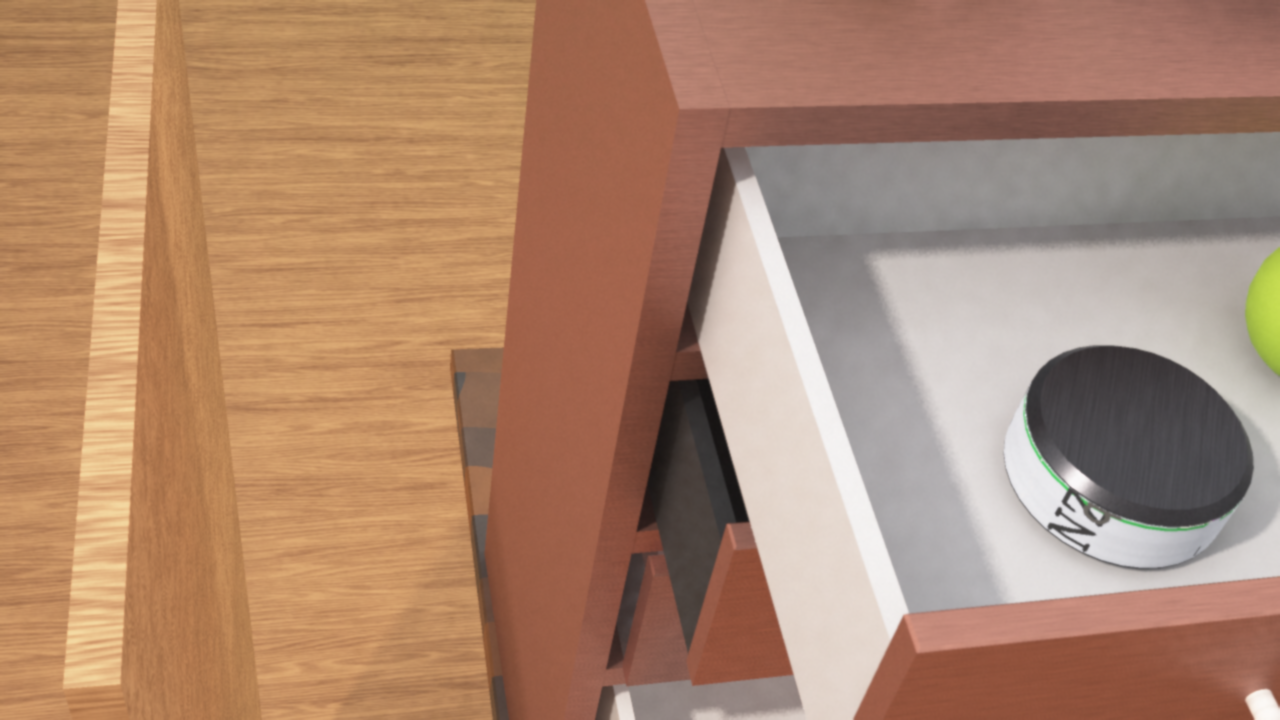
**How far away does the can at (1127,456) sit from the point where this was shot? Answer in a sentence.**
It's 543 mm away.

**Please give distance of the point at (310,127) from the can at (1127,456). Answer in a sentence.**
That's roughly 2426 mm.

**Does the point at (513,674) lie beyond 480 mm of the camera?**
yes

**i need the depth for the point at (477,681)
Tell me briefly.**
Roughly 2084 mm from the viewpoint.

